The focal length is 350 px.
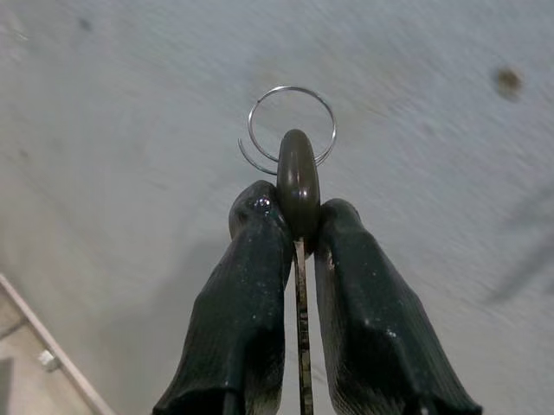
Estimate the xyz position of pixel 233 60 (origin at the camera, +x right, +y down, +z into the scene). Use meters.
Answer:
(-0.023, -0.075, 0.181)

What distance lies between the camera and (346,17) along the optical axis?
14.0cm

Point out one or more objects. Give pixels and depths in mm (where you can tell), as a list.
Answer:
- key (299, 186): 93 mm
- thin wire ring (293, 125)

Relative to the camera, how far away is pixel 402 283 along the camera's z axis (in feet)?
0.223

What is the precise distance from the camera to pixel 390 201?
0.158 m

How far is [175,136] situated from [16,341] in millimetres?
965

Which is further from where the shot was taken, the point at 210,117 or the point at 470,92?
the point at 210,117

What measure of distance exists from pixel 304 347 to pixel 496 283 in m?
0.097

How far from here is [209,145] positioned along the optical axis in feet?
0.699

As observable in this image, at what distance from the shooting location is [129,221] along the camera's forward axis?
31.5 centimetres

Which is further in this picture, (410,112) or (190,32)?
(190,32)

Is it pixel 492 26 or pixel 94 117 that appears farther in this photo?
pixel 94 117

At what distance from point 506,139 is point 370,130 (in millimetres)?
50

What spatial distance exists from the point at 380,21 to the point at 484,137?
59 millimetres

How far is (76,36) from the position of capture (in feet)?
0.866

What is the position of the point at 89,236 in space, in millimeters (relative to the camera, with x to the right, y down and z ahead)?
(-213, 36, 396)

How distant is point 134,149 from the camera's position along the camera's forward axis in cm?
26.8

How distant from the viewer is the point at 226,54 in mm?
182
